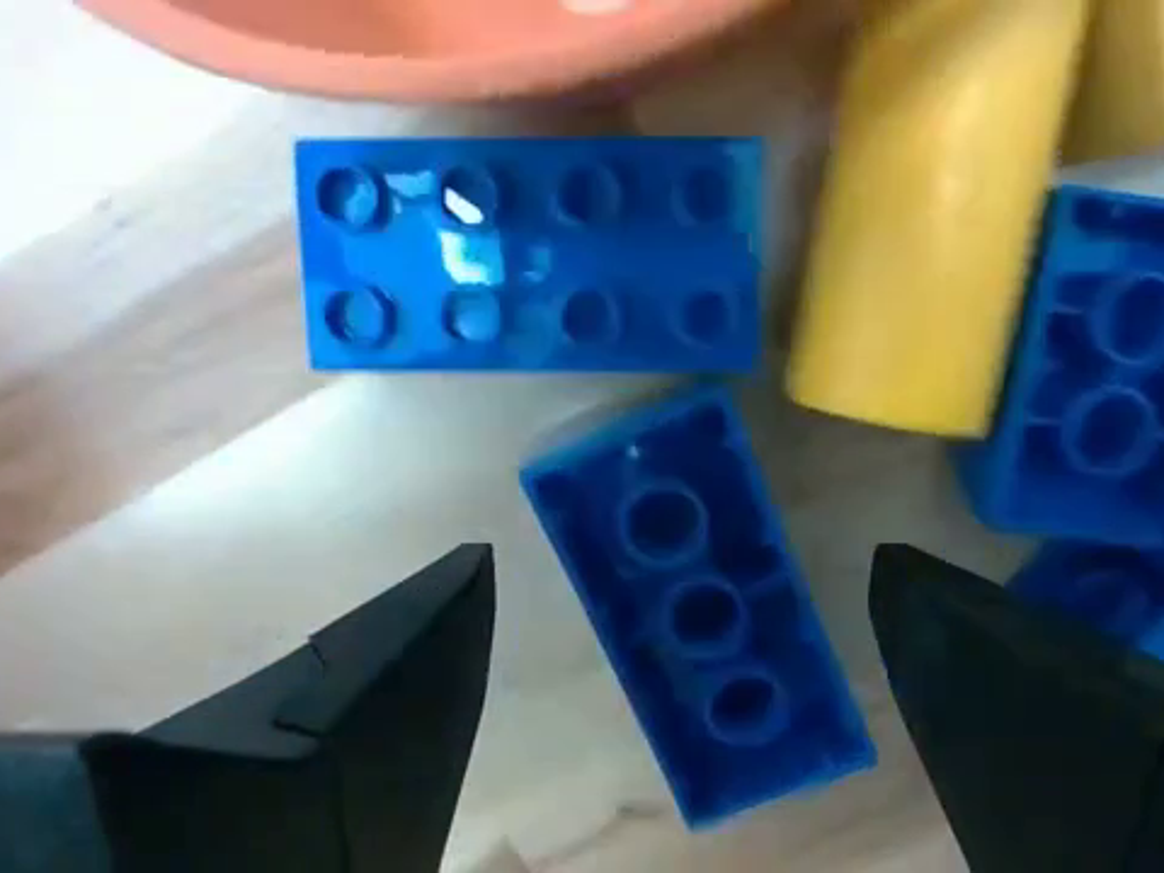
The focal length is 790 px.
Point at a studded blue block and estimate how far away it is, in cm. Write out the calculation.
Pixel: (525, 255)
Edges: (301, 254), (760, 254)
Apparent size = 760 - 301 = 459 px
Physical size ≈ 6.1 cm
Distance = focal length · physical size / apparent size = 790 · 6.1 / 459 = 10.5 cm
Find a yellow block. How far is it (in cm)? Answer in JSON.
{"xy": [925, 243], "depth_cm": 9.7}
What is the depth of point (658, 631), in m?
0.116
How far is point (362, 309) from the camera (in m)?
0.107
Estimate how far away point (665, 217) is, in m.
0.103
